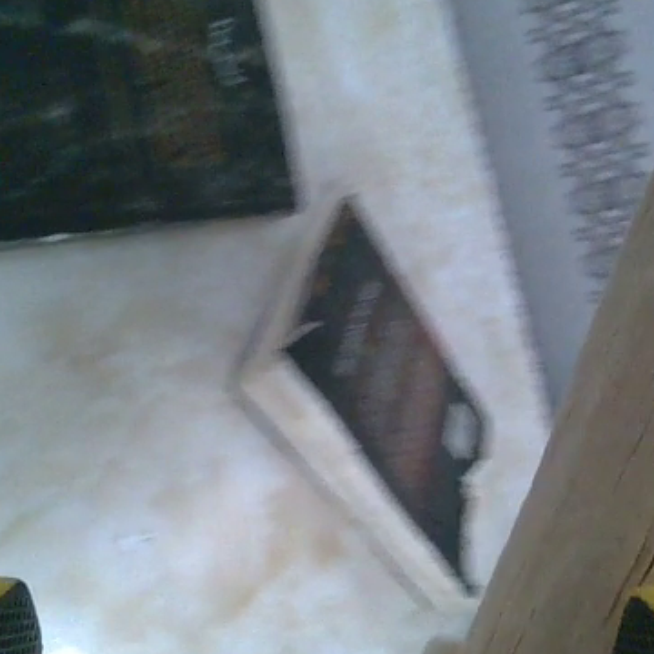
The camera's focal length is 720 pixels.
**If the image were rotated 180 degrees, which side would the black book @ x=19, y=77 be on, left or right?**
right

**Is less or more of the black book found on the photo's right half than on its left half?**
less

